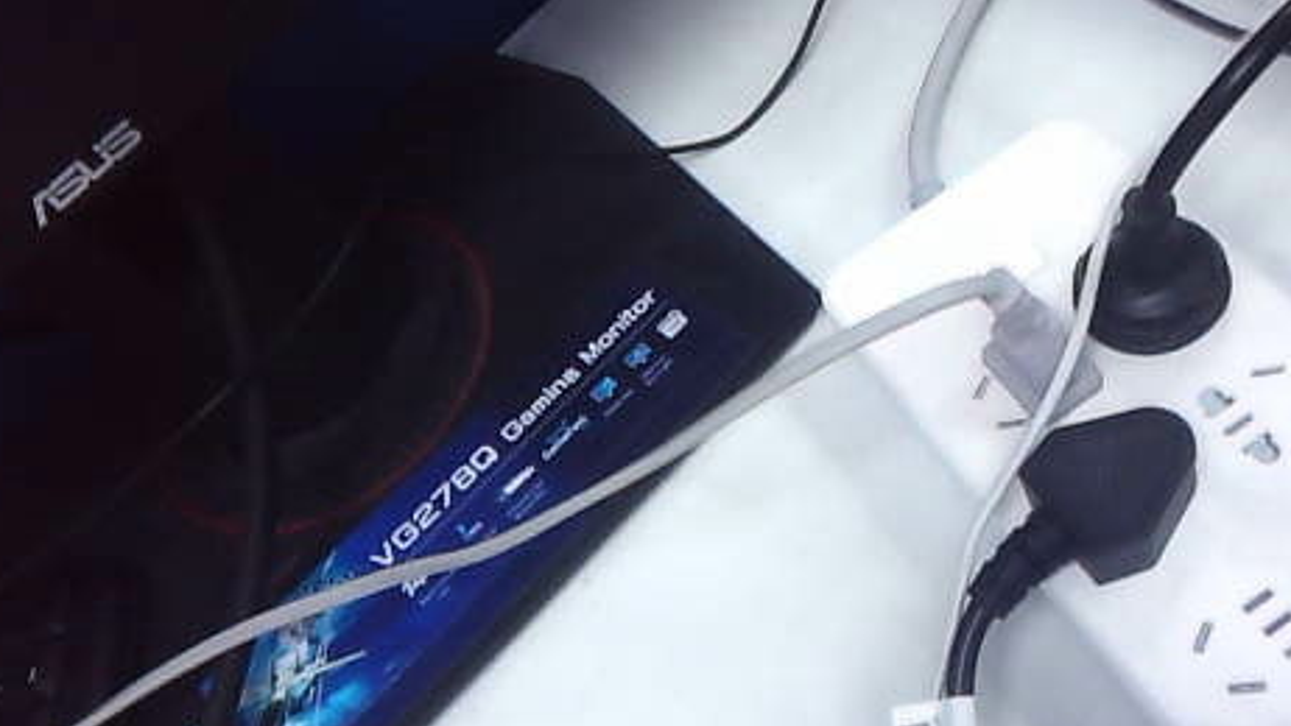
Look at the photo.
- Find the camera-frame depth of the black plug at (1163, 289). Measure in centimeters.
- 31 centimetres.
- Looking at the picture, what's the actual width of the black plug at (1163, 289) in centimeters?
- 3 centimetres.
